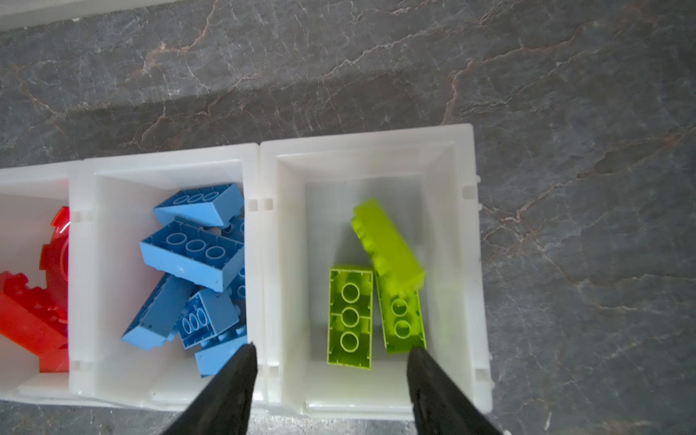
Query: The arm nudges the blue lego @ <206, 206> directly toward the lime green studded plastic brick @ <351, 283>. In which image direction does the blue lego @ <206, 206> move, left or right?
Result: Right
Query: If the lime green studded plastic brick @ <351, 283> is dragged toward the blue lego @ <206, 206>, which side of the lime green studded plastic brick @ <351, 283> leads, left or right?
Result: Left
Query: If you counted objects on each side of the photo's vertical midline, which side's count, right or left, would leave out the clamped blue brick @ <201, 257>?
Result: Right
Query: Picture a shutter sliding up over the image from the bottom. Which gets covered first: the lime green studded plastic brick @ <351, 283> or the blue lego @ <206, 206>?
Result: The lime green studded plastic brick
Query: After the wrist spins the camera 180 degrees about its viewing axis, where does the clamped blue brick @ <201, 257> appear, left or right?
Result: Right
